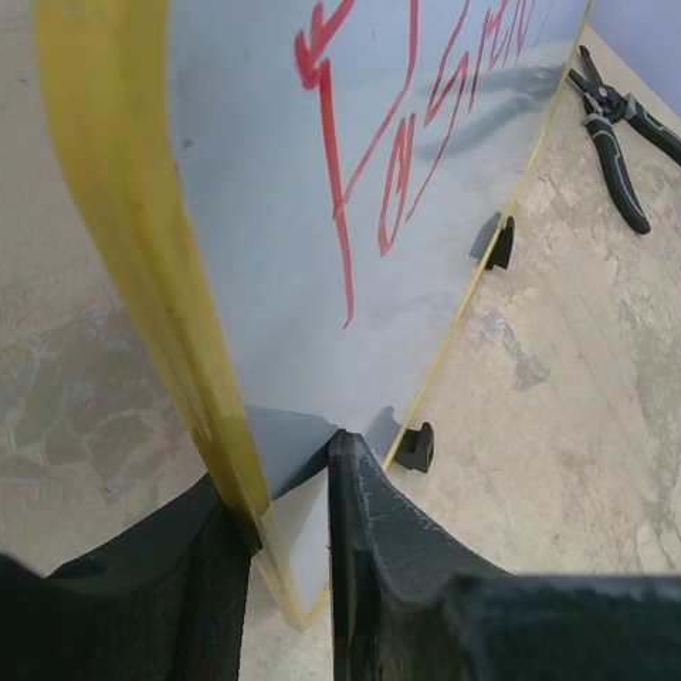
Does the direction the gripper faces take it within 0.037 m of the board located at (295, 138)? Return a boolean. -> false
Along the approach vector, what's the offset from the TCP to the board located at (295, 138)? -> about 1.0 cm
